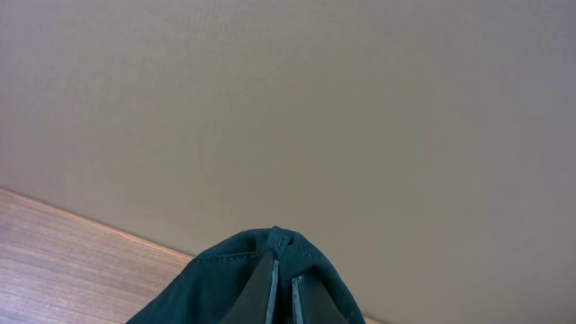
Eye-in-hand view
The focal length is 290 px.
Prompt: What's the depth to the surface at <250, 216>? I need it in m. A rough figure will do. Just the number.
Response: 0.47

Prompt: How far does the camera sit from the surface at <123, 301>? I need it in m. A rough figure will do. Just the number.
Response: 0.43

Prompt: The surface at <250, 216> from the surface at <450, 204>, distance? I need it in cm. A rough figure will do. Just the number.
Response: 30

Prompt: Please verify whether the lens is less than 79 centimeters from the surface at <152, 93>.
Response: Yep.

